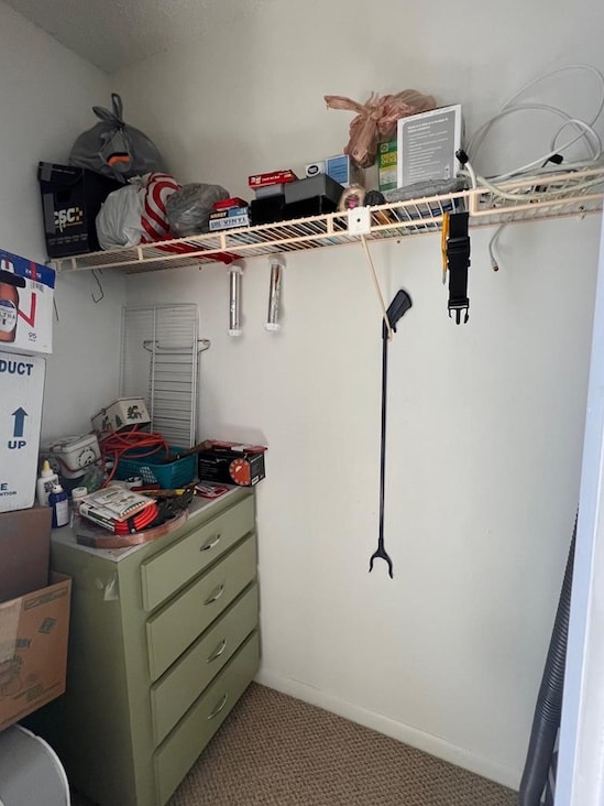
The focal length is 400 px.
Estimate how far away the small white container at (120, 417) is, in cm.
162.2
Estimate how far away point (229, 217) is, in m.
1.190
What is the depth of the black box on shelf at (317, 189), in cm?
110.2
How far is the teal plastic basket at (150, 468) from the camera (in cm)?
144.9
